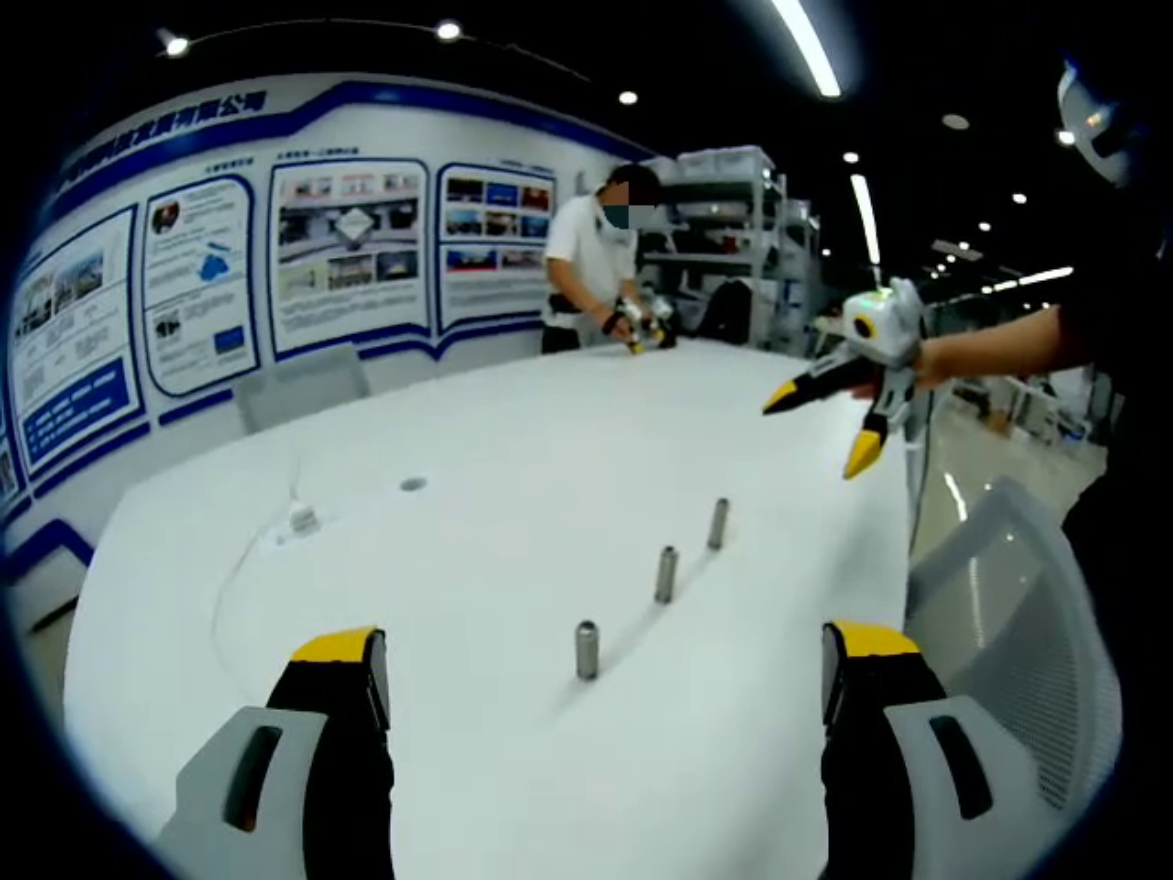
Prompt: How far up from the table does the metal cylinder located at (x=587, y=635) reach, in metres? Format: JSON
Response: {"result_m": 0.055}

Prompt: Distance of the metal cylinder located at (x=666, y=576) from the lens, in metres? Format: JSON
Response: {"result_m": 0.311}

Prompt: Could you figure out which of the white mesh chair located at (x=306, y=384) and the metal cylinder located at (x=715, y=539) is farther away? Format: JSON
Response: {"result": "white mesh chair"}

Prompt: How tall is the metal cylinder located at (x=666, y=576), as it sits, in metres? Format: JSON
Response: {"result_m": 0.053}

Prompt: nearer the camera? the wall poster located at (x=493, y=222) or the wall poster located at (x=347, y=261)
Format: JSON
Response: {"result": "wall poster located at (x=347, y=261)"}

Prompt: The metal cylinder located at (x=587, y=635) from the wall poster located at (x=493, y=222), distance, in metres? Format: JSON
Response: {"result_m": 2.586}

